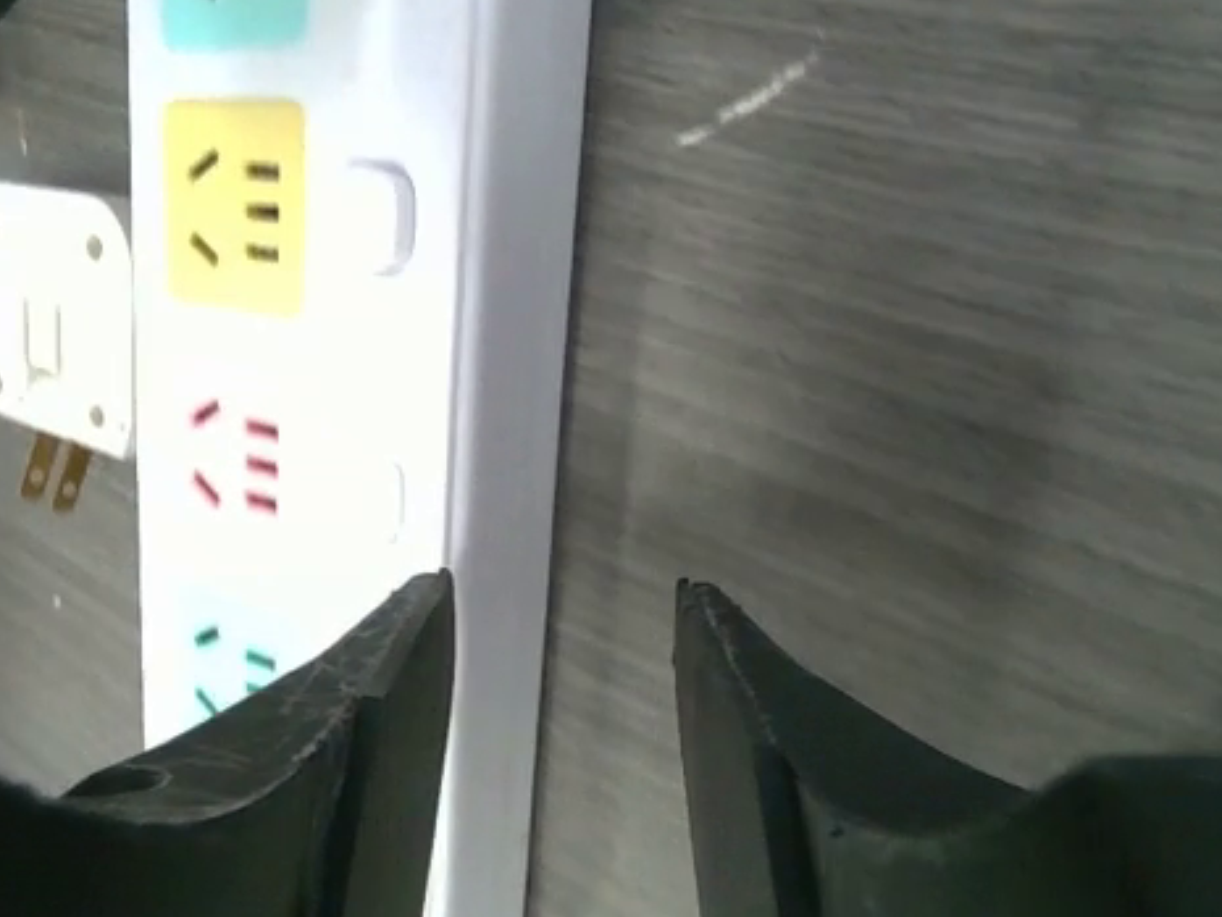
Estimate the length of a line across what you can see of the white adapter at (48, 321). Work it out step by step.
Physical size ≈ 5.3 cm
Edges: (48, 190), (48, 432)
Size in the image = 432 − 190 = 242 px
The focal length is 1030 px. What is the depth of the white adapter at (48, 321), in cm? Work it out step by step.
Depth = focal length × physical size ÷ size in the image = 1030 × 5.3 ÷ 242 = 22.6 cm
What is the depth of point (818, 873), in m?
0.06
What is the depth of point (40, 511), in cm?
27.0
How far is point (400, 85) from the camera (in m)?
0.14
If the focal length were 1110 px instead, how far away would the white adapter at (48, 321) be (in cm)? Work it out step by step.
Depth = focal length × physical size ÷ size in the image = 1110 × 5.3 ÷ 242 = 24.3 cm
